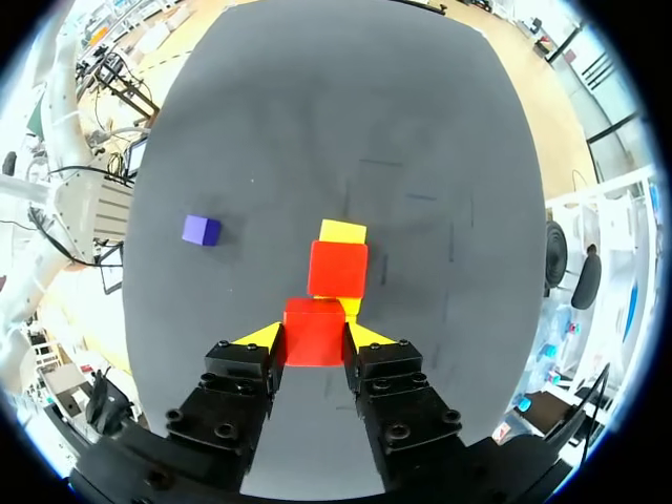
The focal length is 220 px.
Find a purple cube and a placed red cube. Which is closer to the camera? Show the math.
Purple cube: pixel (202, 230), depth ≈ 21.1 cm
Placed red cube: pixel (337, 273), depth ≈ 11.6 cm
Compare the depths: 11.6 < 21.1
Closer to the camera: placed red cube
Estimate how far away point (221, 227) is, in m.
0.242
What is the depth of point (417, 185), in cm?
23.5
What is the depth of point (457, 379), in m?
0.219
